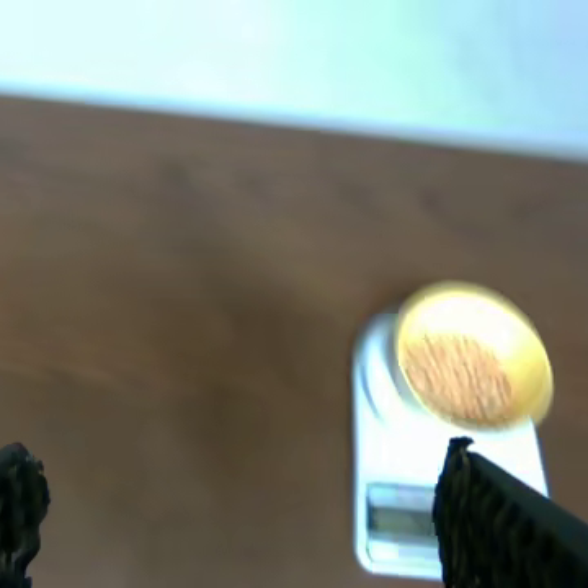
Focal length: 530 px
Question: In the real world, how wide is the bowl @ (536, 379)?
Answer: 4.4 in.

